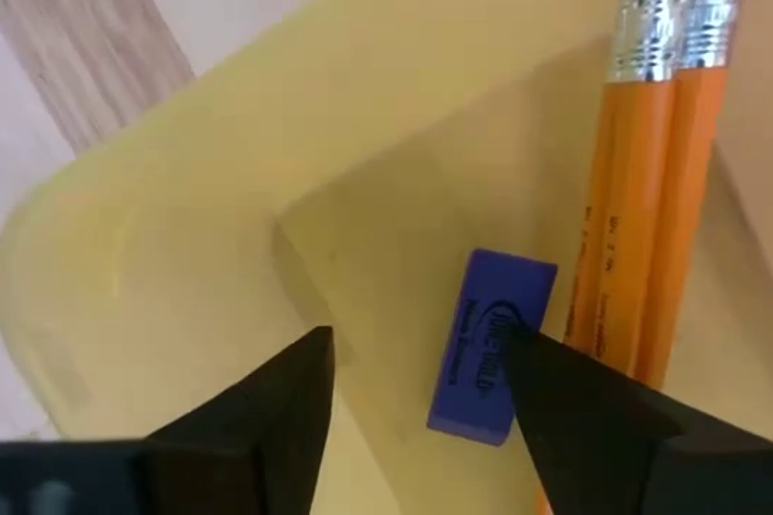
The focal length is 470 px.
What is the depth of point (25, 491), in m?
0.036
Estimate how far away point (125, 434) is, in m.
0.140
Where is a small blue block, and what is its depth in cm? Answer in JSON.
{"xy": [491, 345], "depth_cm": 10.2}
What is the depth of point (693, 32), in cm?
7.1
